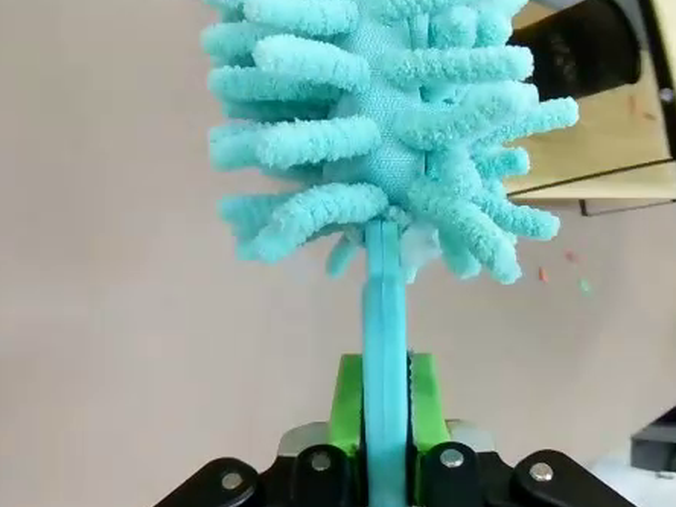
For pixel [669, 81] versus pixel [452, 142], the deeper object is pixel [669, 81].
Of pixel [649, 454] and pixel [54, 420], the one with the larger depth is pixel [649, 454].
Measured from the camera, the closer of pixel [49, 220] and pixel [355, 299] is pixel [49, 220].
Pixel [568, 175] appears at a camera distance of 500mm.
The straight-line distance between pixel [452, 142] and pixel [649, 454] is 2869mm.
